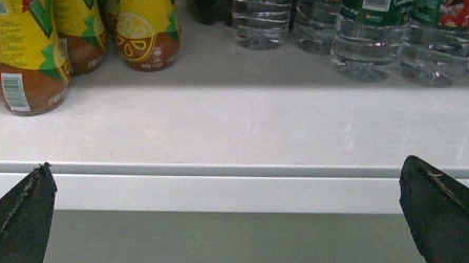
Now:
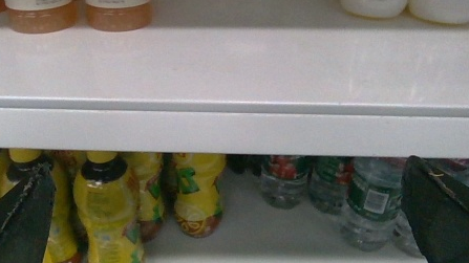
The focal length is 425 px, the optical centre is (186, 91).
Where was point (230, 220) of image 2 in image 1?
[191, 59]
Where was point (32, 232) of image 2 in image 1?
on the gripper
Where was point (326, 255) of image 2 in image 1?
[314, 85]
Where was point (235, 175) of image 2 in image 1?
[203, 26]
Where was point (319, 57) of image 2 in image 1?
out of view
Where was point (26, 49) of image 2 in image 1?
out of view
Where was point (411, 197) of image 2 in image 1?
on the gripper
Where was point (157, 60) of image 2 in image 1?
out of view
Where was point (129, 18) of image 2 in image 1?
out of view
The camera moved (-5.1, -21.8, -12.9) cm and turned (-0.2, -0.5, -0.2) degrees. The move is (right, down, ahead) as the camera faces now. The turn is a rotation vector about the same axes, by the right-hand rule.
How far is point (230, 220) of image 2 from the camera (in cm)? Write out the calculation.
Match in image 1: (191, 59)
Lens distortion: small
With the camera's turn undone = (191, 59) rotated by (0.2, 0.5, 0.2) degrees = (195, 58)
Shift in y = 58 − 220 = -162 px
Pixels from centre = 58 − 91 = -33 px
Depth = (focal length × move down − pixels from centre × move ahead) / shift = (425 × (-21.8) − (-33) × (-12.9)) / (-162) = (-9265 − 425.7) / (-162) = -9690.7 / (-162) = 59.8 cm
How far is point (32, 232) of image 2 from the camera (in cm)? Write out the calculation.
Match in image 1: it moves with the camera, so can't triangulate
Depth ≈ 8.6 cm
